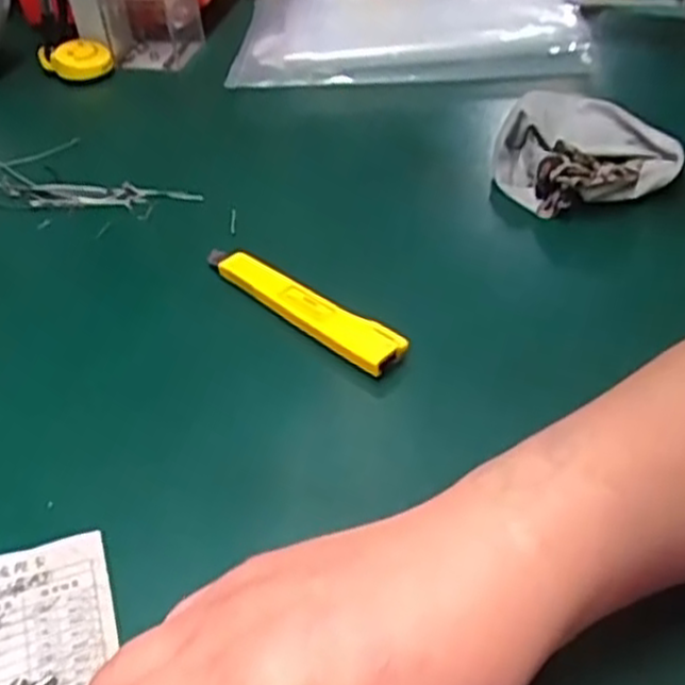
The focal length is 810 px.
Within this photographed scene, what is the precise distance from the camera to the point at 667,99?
0.583 metres

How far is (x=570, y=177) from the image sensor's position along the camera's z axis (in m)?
0.420

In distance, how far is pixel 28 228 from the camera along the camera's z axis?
1.584 ft

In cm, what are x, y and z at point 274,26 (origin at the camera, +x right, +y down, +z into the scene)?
(-5.6, -26.4, 66.6)

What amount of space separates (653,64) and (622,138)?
150 mm

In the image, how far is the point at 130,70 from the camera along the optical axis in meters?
0.620

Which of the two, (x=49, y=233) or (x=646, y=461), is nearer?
(x=646, y=461)

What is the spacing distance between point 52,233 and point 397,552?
34.5 centimetres

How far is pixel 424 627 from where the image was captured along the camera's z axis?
0.196 metres

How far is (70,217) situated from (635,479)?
0.368 metres

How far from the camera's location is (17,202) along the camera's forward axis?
1.610 feet

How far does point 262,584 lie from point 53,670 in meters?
0.099

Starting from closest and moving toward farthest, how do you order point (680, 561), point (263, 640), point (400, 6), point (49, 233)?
point (263, 640) → point (680, 561) → point (49, 233) → point (400, 6)

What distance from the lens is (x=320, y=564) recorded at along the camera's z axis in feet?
0.701

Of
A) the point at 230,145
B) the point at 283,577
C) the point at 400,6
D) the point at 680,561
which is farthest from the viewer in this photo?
the point at 400,6

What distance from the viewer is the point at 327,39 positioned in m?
0.694

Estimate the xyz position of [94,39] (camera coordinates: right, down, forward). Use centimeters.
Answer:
(-19.6, -23.9, 63.5)

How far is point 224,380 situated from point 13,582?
0.167 metres

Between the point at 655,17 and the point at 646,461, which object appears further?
the point at 655,17

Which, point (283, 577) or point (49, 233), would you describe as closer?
point (283, 577)

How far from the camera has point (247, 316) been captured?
42.7 centimetres

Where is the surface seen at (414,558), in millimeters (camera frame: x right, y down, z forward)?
(19, 56, 210)

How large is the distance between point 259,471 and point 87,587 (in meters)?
0.133
